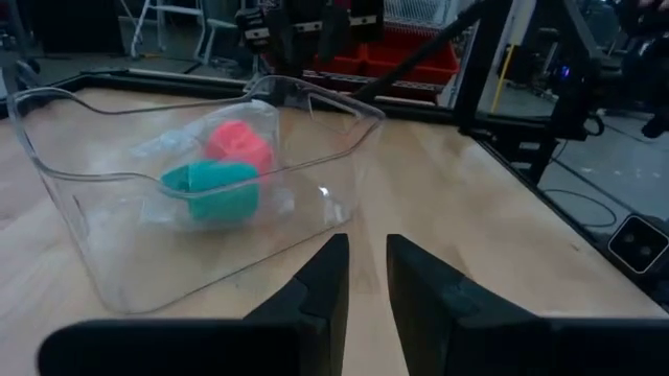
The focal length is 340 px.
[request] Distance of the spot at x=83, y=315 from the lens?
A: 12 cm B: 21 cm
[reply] B
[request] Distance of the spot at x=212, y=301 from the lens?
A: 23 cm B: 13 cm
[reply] A
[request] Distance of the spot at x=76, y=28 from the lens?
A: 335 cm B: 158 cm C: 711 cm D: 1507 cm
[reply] A
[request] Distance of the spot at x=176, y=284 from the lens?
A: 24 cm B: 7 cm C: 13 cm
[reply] A
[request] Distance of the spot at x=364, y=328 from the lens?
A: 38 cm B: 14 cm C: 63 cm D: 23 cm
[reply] D
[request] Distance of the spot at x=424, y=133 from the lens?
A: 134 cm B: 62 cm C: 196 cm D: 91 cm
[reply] B
